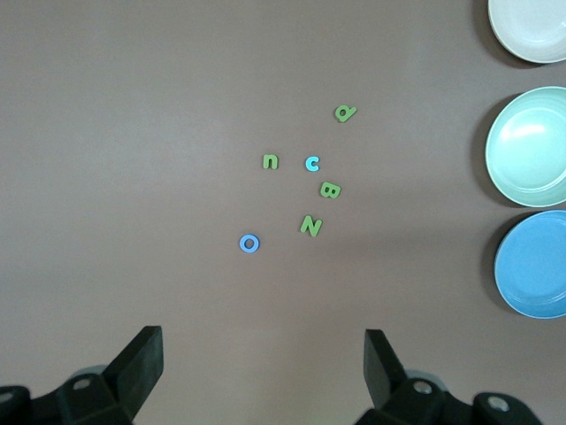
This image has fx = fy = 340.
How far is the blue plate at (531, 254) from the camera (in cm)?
62.5
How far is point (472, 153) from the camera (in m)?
0.59
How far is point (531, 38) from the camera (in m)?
0.56
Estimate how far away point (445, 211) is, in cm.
60.7
